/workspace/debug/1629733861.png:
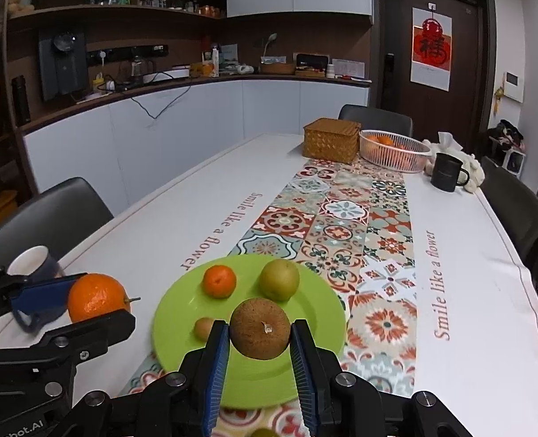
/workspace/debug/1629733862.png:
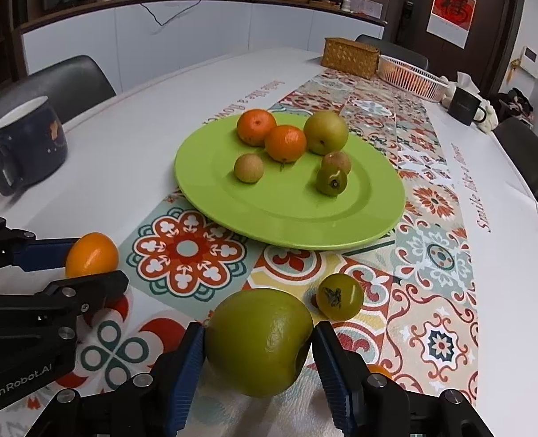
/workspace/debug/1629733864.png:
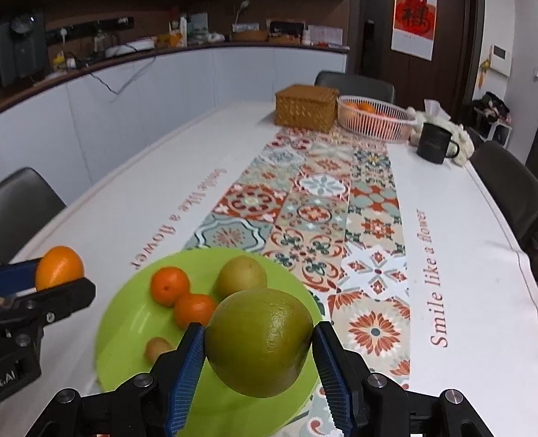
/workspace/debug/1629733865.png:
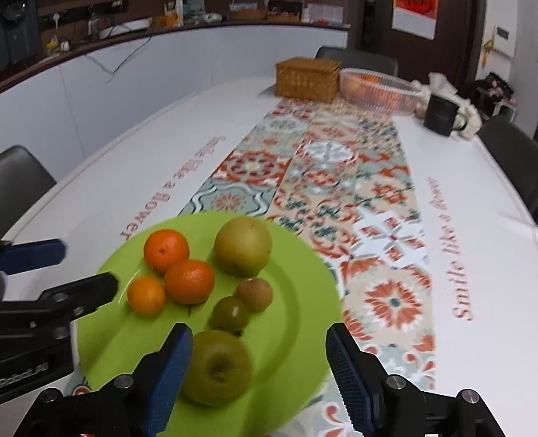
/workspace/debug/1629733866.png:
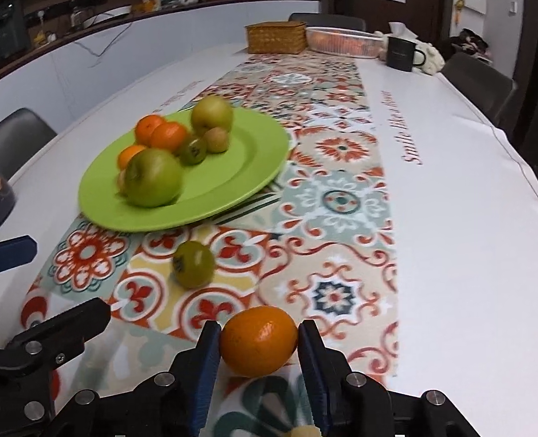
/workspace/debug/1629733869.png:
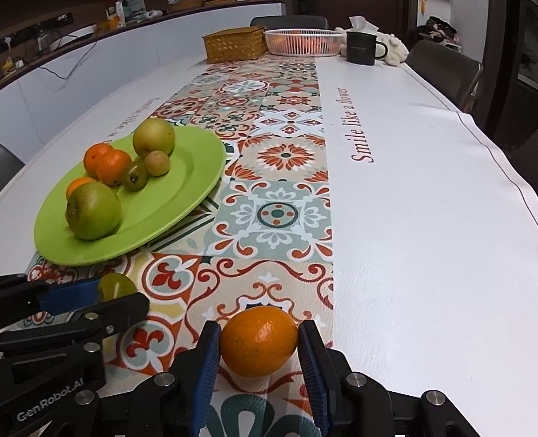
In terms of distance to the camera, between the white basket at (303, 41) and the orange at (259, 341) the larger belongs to the white basket.
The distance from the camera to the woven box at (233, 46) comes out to 690 mm.
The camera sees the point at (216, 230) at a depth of 211 mm.
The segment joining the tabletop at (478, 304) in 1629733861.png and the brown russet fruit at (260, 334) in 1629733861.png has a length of 402 mm.
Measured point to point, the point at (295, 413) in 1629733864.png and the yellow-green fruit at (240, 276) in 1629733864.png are 131 mm apart.
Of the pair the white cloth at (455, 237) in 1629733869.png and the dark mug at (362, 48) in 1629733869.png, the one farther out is the dark mug.
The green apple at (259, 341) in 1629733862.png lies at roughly 93 mm from the camera.
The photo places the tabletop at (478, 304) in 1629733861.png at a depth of 319 mm.
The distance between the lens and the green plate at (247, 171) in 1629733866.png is 236 mm.
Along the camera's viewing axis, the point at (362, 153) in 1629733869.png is 286 mm out.
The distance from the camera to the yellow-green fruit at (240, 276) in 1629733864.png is 249 mm.
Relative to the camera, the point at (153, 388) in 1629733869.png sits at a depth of 62 mm.
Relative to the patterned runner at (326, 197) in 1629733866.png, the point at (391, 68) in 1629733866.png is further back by 415 mm.
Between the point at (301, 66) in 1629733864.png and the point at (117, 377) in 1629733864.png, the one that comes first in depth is the point at (117, 377) in 1629733864.png.
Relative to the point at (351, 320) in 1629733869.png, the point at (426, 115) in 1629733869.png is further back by 235 mm.
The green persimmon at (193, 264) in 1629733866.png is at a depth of 155 mm.
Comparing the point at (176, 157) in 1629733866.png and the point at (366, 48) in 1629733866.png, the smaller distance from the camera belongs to the point at (176, 157) in 1629733866.png.
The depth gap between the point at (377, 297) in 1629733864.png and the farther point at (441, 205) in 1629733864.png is 174 mm.
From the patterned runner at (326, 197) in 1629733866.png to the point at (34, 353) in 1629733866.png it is 220 mm.
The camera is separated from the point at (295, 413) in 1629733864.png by 170 mm.
